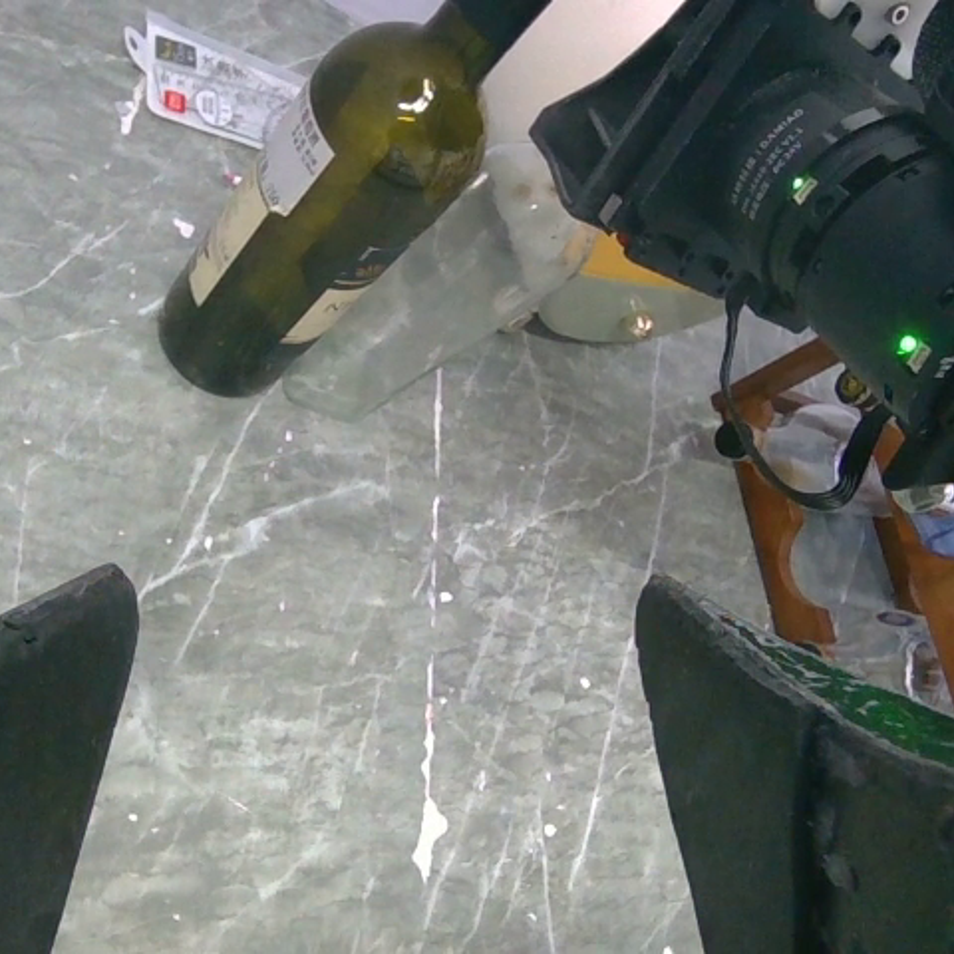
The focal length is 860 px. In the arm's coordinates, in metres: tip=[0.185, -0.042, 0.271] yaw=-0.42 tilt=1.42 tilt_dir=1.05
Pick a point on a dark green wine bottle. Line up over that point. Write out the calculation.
Dark green wine bottle: pixel (376, 140)
Going straight down, the gripper lands at: (22, 781)
Error right in the picture ≈ 0.034 m
Error up in the picture ≈ 0.206 m
Picture right, in the arm's axes = (cos(yaw), sin(yaw)) = (cos(-0.42), sin(-0.42)) = (0.913, -0.408)
Picture up, in the arm's axes = (-sin(yaw), cos(yaw)) = (0.408, 0.913)
Move = error right · picture right + error up · picture up = 0.034 · (0.913, -0.408) + 0.206 · (0.408, 0.913) = (0.115, 0.174) m
Goal = tip + move = (0.185, -0.042) + (0.115, 0.174) = (0.300, 0.132) m
Distance to move = √(0.115² + 0.174²) = 0.209 m
Lined up to begin with (within 0.02 m)? 0.209 ≥ 0.02, so no
